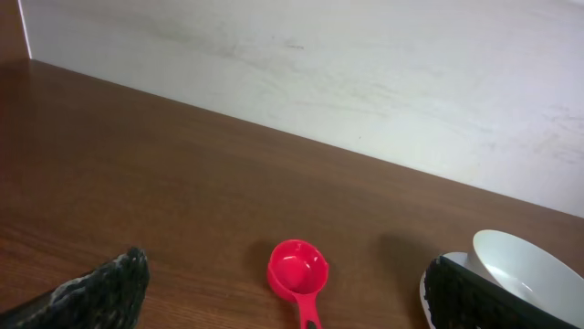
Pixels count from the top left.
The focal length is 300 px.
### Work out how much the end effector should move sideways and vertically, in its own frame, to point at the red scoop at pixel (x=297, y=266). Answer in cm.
It's 0.5 centimeters right and 16.1 centimeters down in the gripper's frame.

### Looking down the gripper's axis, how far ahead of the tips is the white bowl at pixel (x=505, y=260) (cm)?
18.2 centimeters ahead.

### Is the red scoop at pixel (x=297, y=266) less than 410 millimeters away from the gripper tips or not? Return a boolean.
true

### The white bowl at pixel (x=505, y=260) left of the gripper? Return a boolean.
false

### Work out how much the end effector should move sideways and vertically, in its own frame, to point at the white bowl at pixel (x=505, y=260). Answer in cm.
It's 24.4 centimeters right and 17.2 centimeters down.

